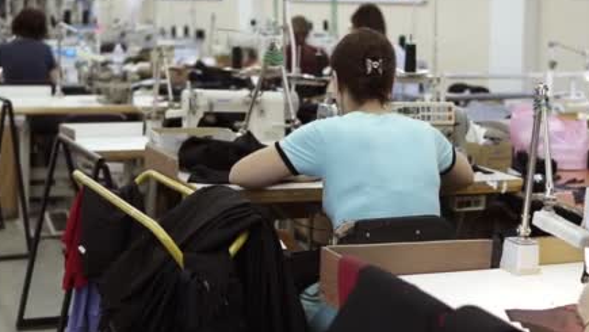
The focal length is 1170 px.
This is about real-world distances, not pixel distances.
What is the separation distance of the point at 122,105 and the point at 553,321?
3.98m

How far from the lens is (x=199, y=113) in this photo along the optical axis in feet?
13.3

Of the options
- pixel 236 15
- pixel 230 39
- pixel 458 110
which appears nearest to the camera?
pixel 458 110

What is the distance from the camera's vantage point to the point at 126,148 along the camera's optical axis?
426 cm

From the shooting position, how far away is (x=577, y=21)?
7101 mm

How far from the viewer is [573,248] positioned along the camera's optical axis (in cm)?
252

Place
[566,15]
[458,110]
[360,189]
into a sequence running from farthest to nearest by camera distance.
[566,15] → [458,110] → [360,189]

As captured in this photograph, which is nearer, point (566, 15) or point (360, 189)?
point (360, 189)

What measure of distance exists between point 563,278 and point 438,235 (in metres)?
0.35

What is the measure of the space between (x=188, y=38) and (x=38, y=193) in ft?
18.6

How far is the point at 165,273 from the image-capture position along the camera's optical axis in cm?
229

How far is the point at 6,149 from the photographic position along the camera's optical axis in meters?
5.77

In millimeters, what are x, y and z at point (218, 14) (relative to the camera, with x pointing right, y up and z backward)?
(-805, 1611, -12413)

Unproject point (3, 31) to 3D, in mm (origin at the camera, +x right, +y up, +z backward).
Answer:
(-2350, 1083, -9482)

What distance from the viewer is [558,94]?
555cm

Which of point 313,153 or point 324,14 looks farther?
point 324,14

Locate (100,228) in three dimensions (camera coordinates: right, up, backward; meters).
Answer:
(-0.44, -0.14, -2.67)

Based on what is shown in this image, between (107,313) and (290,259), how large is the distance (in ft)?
1.52

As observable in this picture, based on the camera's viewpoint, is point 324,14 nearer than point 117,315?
No

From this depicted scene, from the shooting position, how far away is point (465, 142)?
3742mm

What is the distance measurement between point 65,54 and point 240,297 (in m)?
5.24

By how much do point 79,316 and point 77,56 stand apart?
4080mm

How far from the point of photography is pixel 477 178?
3.42 metres
